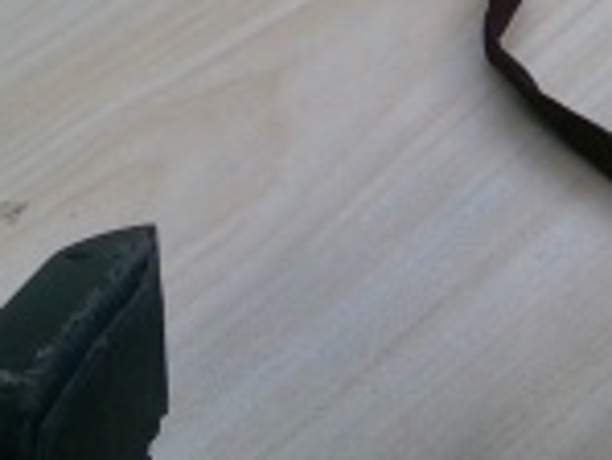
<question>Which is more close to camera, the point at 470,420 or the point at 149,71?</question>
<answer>the point at 470,420</answer>
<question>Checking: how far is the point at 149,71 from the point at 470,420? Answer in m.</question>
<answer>0.100 m</answer>
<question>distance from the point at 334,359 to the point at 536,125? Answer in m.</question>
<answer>0.059 m</answer>
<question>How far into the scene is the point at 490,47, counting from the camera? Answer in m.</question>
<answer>0.173 m</answer>
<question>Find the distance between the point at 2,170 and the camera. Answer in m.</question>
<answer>0.188 m</answer>
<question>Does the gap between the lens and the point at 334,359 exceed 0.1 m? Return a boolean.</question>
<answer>true</answer>
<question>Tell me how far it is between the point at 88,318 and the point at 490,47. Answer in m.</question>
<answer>0.116 m</answer>
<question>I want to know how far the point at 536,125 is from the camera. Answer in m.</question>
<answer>0.169 m</answer>
